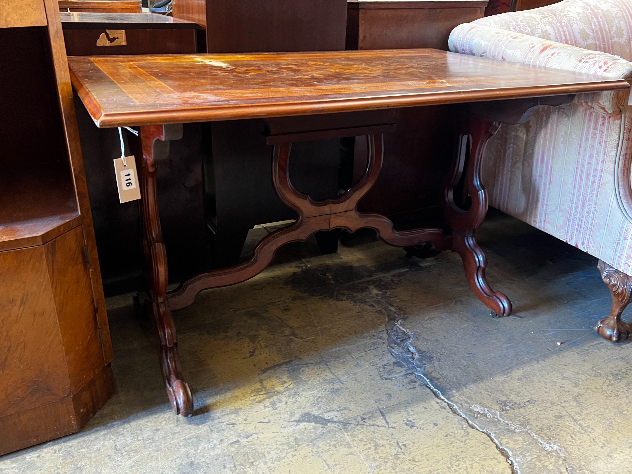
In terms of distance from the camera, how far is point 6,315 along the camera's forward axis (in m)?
1.24

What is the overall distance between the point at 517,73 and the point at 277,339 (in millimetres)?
1106

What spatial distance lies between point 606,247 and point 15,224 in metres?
1.73

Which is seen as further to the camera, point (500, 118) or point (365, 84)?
point (500, 118)

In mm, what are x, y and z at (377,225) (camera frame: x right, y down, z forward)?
(216, -39, 1940)

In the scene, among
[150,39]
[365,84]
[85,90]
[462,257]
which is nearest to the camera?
[85,90]

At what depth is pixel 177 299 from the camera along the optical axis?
5.53 ft

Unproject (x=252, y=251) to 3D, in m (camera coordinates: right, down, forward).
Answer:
(-0.23, 0.05, 1.99)

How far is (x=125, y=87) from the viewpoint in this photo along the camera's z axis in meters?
1.24

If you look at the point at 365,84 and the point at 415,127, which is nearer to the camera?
the point at 365,84

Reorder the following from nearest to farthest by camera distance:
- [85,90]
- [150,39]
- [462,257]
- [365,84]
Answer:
[85,90] < [365,84] < [150,39] < [462,257]

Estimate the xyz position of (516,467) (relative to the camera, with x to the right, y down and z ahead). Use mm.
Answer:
(493, 567, 1355)

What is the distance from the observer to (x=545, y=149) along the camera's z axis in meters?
1.97

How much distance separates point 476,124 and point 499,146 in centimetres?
34

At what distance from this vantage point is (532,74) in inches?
63.2

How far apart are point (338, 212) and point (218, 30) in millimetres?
708

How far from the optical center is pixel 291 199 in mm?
1739

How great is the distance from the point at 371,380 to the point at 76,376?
31.9 inches

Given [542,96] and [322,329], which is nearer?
[542,96]

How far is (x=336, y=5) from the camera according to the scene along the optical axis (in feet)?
6.31

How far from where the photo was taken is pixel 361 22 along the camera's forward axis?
205cm

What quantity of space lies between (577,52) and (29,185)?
1.66 m

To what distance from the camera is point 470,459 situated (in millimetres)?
1374
